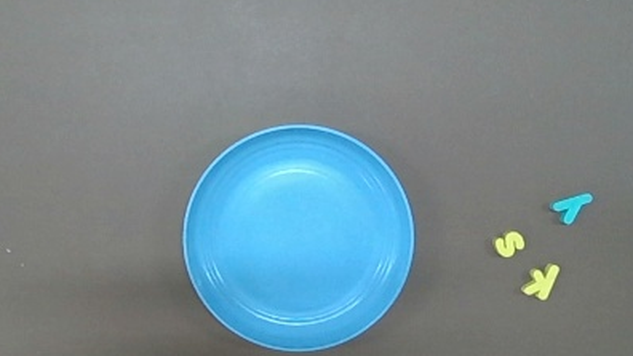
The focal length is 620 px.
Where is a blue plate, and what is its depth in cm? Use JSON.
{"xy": [298, 229], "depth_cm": 54.9}
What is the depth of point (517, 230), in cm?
55.0
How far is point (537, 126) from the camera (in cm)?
54.2
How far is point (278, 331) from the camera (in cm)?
54.8
